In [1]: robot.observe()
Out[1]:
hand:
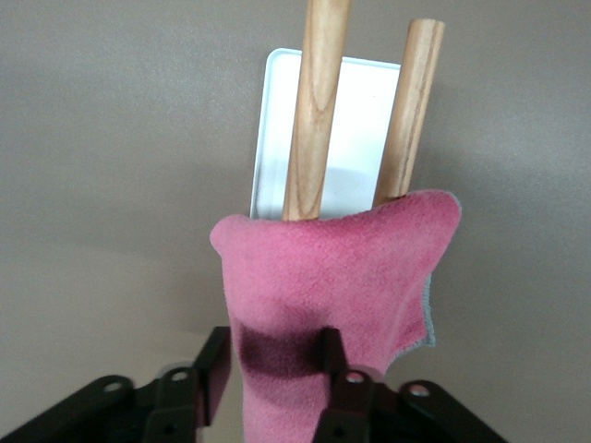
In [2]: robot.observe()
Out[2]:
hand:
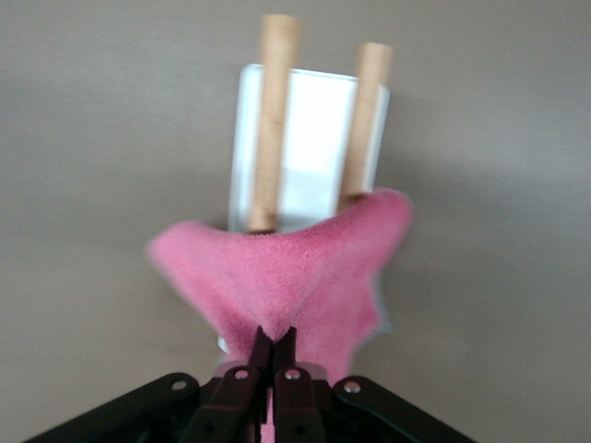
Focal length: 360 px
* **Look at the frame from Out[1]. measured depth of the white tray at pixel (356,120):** 25 cm
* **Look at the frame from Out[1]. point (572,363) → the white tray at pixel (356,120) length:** 28 cm
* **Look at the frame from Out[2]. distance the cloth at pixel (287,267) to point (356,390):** 6 cm
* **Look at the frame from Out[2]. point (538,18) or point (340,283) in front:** point (340,283)
